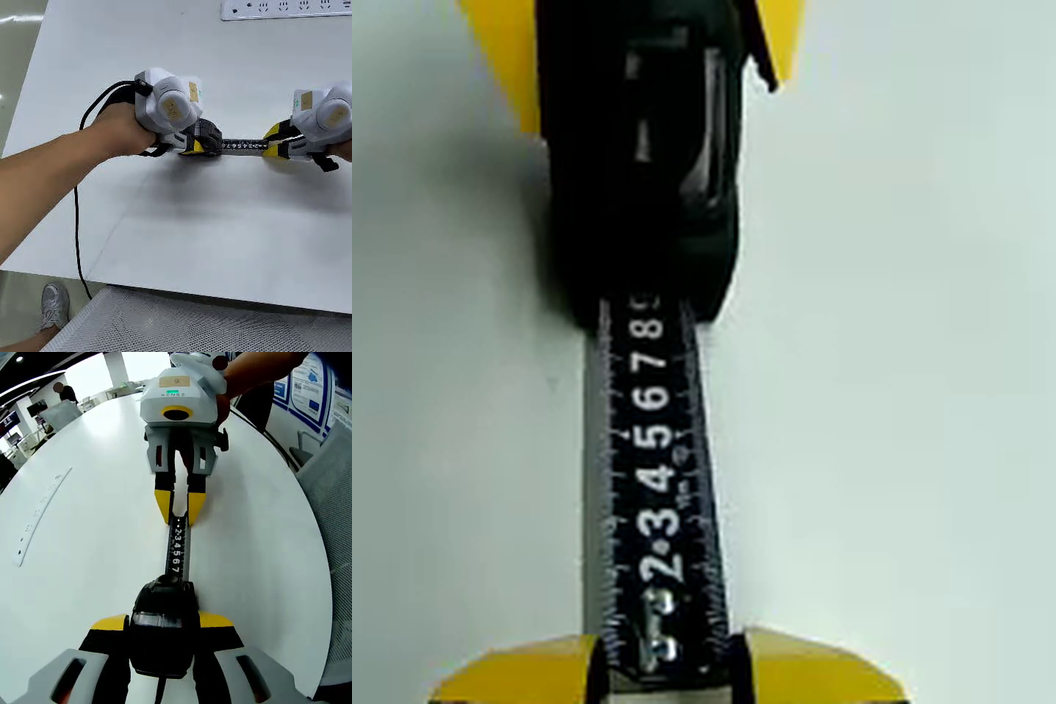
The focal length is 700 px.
the case located at (648,114) camera depth: 0.144 meters.
the blade located at (654,461) camera depth: 0.142 meters.
the surface at (396,461) camera depth: 0.151 meters.
the surface at (373,355) camera depth: 0.169 meters.
the surface at (1051,156) camera depth: 0.248 meters.
the surface at (604,599) camera depth: 0.120 meters.
the surface at (819,526) distance from viewpoint: 0.149 meters.
the surface at (400,106) distance from viewpoint: 0.241 meters.
